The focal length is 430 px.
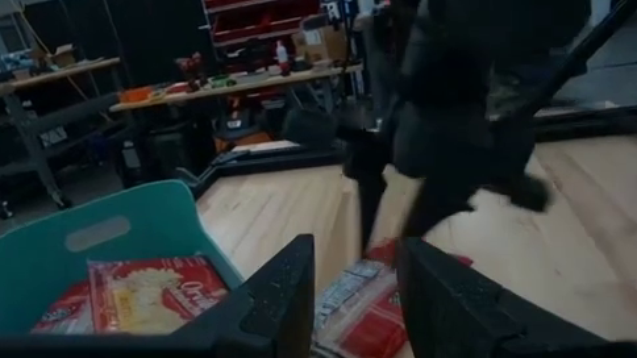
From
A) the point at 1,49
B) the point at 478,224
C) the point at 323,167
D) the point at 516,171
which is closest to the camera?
the point at 516,171

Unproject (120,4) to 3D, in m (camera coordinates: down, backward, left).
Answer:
(-1.727, -4.230, 1.961)

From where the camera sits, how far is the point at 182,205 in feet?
1.405

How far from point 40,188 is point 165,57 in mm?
1677

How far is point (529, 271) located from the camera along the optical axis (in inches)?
15.27

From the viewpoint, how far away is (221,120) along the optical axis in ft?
10.788

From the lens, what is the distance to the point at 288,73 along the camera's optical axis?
10.222 feet

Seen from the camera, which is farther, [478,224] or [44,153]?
[44,153]

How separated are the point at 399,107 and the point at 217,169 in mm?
593

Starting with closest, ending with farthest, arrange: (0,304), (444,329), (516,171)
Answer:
(444,329)
(516,171)
(0,304)

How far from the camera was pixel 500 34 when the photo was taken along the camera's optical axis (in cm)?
18.1

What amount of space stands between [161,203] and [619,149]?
60.6 cm

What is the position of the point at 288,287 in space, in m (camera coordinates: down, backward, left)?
(0.019, -0.075, 0.005)

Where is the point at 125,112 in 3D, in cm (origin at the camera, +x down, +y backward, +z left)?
(-52.9, -340.4, 153.5)

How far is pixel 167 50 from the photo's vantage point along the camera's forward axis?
4182mm

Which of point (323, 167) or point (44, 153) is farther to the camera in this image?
point (44, 153)

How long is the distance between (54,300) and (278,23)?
134.23 inches

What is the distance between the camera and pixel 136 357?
0.034 m

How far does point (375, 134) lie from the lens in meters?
0.279

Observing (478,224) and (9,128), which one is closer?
(478,224)

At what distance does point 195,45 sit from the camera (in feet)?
13.468

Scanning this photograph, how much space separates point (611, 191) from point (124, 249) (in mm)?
543

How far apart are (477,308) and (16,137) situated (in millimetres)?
4340
